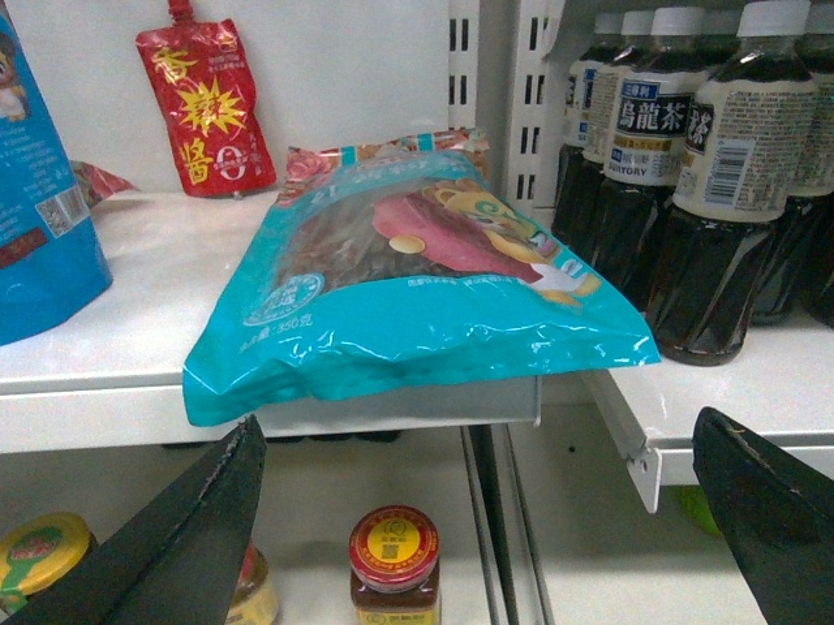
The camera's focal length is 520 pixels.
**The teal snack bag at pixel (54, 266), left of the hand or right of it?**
left

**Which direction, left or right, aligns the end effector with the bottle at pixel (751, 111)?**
right

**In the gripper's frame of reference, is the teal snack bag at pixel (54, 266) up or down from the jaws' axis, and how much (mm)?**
54 down

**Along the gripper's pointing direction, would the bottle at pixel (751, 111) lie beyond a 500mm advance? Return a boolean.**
False

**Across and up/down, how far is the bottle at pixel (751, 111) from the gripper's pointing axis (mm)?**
163 right, then 30 up

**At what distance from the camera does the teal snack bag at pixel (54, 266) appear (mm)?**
306

